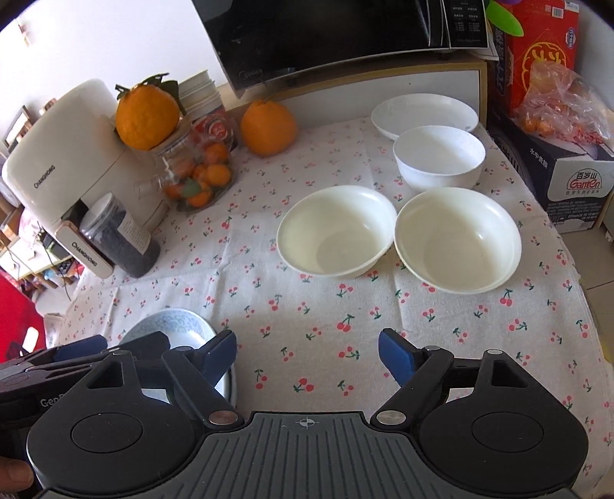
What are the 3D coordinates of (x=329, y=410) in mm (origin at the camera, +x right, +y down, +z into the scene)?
(17, 115, 205)

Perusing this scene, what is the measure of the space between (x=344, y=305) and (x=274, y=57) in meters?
0.386

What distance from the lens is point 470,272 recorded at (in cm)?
23.6

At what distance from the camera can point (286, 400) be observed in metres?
0.219

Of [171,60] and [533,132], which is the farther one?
[171,60]

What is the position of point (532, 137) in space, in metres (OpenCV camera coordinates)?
(0.483, -0.275, 0.430)

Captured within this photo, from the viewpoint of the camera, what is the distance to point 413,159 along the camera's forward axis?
33.0cm

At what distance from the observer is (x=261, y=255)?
0.327 meters

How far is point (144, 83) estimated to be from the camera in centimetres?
29.7

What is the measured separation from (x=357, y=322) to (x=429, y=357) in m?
0.162

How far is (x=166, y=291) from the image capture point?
34.0cm

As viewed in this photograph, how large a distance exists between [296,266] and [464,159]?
25.5 centimetres

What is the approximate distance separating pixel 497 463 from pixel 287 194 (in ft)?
1.245

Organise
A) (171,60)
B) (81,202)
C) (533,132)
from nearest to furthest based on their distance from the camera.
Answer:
(81,202) < (533,132) < (171,60)

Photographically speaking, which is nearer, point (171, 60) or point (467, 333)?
point (467, 333)

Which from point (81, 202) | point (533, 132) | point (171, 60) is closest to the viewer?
point (81, 202)

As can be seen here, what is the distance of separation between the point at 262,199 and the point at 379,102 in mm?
290

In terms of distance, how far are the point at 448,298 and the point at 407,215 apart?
84mm

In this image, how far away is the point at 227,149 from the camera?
425mm

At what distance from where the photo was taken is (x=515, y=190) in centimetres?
26.9

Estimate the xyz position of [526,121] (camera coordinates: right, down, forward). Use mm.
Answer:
(468, -308, 423)

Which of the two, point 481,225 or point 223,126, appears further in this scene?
point 223,126

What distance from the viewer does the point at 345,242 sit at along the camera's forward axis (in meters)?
0.301
